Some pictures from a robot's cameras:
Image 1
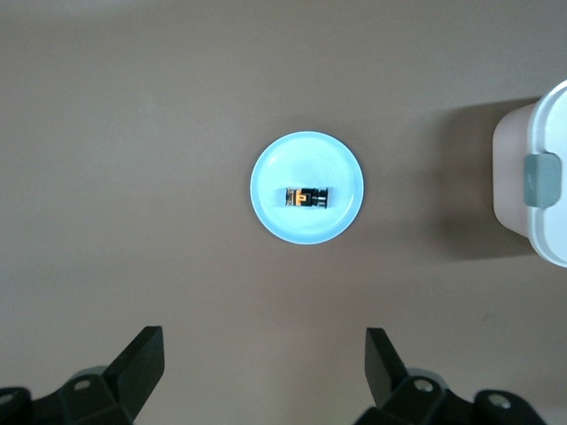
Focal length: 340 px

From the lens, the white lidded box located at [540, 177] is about 411 mm away.
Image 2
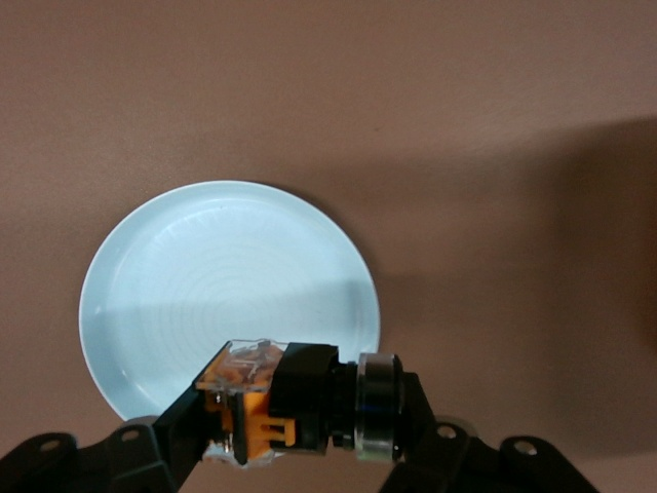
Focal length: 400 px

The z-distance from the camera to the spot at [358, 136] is 253 mm.
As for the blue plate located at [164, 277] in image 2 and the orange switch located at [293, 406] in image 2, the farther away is the blue plate.
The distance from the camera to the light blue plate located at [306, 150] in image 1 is 569 mm.
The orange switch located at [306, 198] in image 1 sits 551 mm from the camera.
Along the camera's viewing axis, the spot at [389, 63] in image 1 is 545 mm out.
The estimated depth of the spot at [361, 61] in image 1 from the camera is 547 mm.
